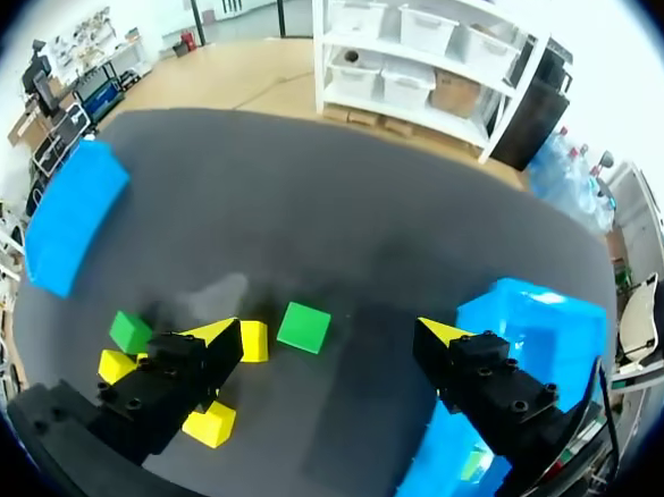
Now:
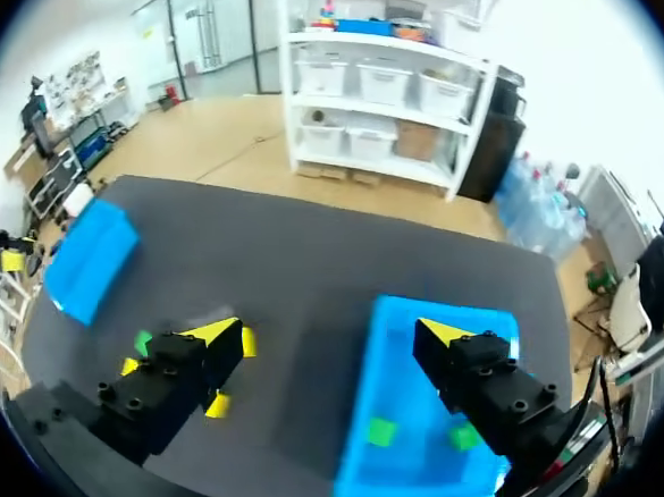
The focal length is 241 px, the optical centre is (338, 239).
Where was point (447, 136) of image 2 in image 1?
[487, 95]
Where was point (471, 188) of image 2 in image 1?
[505, 154]
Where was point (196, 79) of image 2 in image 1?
[215, 26]
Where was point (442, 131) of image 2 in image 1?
[483, 88]
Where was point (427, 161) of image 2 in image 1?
[464, 118]
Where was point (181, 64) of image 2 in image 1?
[198, 10]
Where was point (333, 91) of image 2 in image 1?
[369, 32]
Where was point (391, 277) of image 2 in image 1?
[471, 245]
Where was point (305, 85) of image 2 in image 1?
[339, 24]
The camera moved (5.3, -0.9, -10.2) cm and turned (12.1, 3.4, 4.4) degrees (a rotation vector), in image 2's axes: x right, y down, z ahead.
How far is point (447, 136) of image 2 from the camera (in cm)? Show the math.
In image 1: (487, 95)
Lens distortion: too large to triangulate
Depth by eye: about 136.9 cm
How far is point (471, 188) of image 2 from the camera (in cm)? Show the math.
In image 1: (505, 154)
Lens distortion: too large to triangulate
Depth by eye: about 146.7 cm
